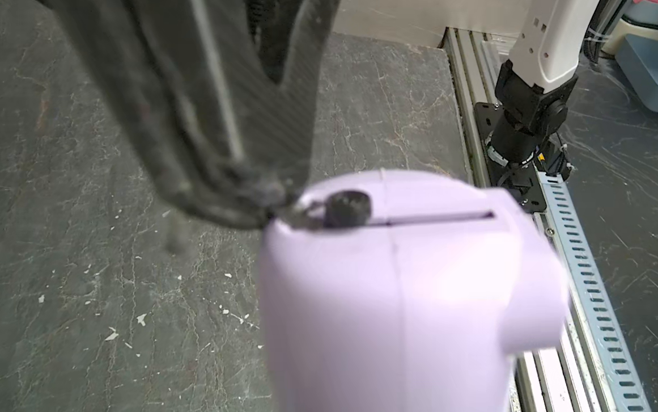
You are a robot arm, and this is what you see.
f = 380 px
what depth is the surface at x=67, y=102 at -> From the lens, the surface at x=67, y=102 is about 0.547 m away.
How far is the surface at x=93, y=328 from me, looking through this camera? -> In this image, the depth of the surface at x=93, y=328 is roughly 0.386 m.
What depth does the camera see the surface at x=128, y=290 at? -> The image puts the surface at x=128, y=290 at a depth of 0.407 m.
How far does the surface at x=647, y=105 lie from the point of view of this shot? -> The surface at x=647, y=105 appears at a camera distance of 0.602 m.
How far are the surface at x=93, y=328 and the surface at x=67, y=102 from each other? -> The distance separating the surface at x=93, y=328 and the surface at x=67, y=102 is roughly 0.300 m.
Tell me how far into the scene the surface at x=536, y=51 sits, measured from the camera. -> Relative to the camera, the surface at x=536, y=51 sits at a depth of 0.367 m.
